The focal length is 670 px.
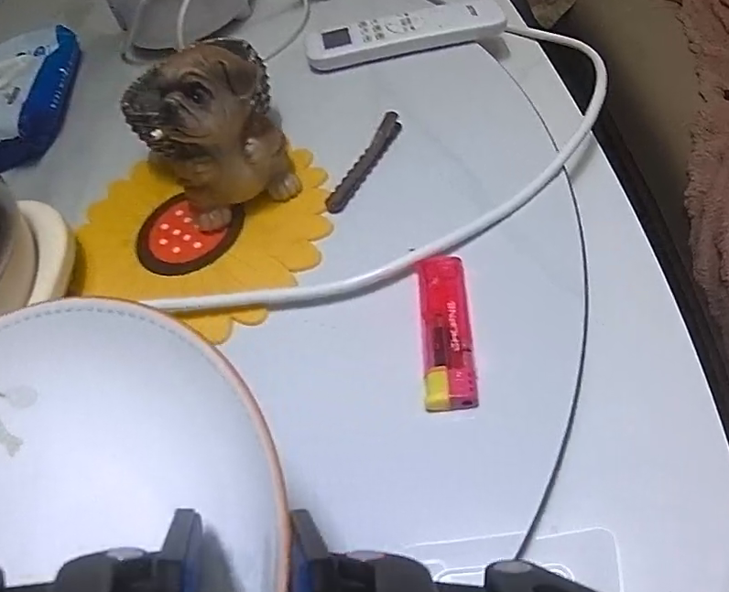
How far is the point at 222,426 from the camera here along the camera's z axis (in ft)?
0.540

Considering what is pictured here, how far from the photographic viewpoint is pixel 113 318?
185 mm

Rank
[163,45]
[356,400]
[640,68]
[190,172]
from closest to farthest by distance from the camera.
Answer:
[356,400]
[190,172]
[163,45]
[640,68]

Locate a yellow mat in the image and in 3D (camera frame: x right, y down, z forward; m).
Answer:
(217,237), at (-0.086, -0.035, 0.398)

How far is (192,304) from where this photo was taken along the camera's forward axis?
1.168ft

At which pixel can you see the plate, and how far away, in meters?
(61, 438), 0.187 meters

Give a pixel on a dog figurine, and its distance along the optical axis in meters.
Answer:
(208, 118), 0.335 meters

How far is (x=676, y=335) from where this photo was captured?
33.2 cm

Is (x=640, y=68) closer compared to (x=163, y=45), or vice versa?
(x=163, y=45)

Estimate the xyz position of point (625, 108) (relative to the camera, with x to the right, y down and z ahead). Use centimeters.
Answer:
(45.2, -32.1, 107.4)

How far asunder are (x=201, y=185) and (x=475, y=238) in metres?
0.156

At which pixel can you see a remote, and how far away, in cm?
[409, 33], 46.6 cm

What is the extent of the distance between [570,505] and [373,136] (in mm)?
253

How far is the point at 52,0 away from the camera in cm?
75.2

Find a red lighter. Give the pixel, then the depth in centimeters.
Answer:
(448, 333), 32.2 centimeters

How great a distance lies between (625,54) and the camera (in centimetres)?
108.7

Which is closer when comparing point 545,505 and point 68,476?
point 68,476

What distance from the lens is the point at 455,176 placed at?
39.5 centimetres

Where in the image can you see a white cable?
[547,173]

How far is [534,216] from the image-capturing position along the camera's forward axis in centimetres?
36.7

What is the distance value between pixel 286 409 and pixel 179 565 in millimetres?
224

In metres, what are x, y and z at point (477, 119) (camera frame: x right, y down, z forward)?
(0.074, -0.112, 0.422)

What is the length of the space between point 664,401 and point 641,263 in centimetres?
8.4
